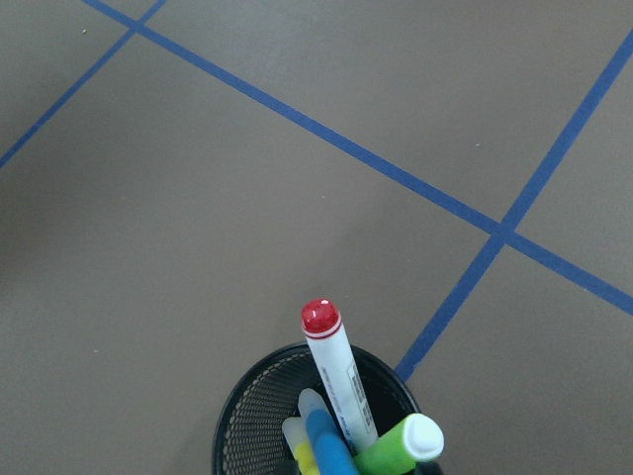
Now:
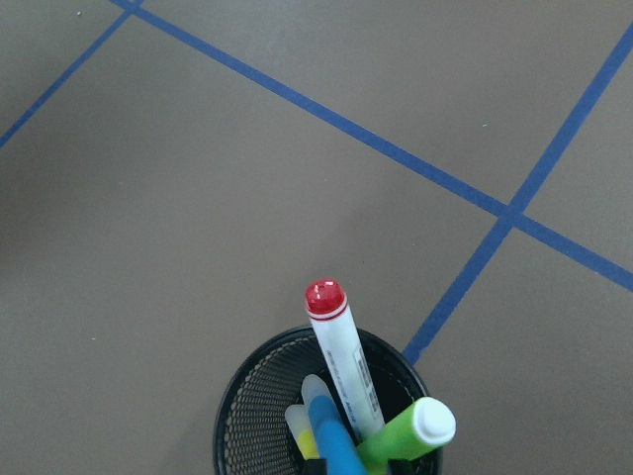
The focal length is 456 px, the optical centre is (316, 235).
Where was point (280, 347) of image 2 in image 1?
[277, 363]
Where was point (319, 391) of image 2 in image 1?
[316, 405]
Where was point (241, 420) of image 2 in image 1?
[240, 433]
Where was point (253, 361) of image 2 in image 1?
[251, 377]
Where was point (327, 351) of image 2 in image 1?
[322, 368]
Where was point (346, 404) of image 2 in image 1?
[341, 418]
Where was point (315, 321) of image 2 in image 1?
[310, 339]
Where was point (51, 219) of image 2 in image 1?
[56, 232]
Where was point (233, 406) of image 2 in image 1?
[232, 420]
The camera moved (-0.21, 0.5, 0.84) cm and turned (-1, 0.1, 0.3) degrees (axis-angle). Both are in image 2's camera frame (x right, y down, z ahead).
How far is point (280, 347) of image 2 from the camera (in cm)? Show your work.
Same point in image 1: (277, 363)
Lens distortion: small
With the camera's turn undone = (277, 363) rotated by (1, -0.1, -0.3) degrees = (277, 355)
Parallax in y = 355 - 347 = 8 px, too small to triangulate
Depth by eye ≈ 22.1 cm
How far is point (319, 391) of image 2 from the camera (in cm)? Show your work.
Same point in image 1: (316, 405)
Lens distortion: small
With the camera's turn undone = (316, 405) rotated by (1, -0.1, -0.3) degrees = (316, 396)
Parallax in y = 396 - 391 = 5 px, too small to triangulate
Depth by eye ≈ 22.7 cm
